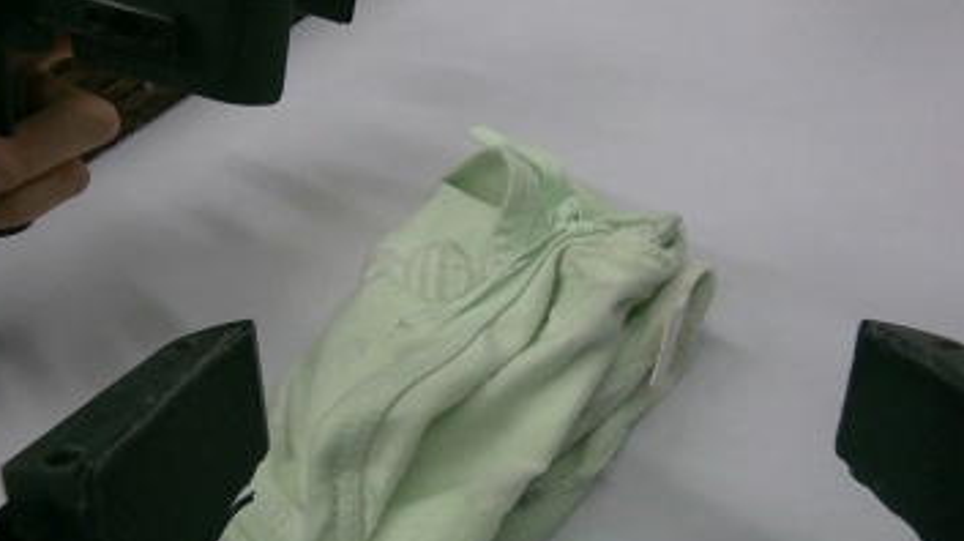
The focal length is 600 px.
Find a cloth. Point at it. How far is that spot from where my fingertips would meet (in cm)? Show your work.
Where the fingertips would meet: at (542, 332), depth ≈ 11.2 cm
Cloth: at (492, 392), depth ≈ 13.0 cm
Ahead = object depth - fingertip depth = 13.0 - 11.2 = 1.8 cm
Right of the fingertips ≈ -0.9 cm
Down from the fingertips ≈ 1.4 cm
Total distance = sqrt(ahead^2 + right^2 + down^2) = sqrt(1.8^2 + (-0.9)^2 + 1.4^2) = 2.5 cm
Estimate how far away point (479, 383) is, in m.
0.131
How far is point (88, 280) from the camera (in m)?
0.258
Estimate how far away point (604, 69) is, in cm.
26.2
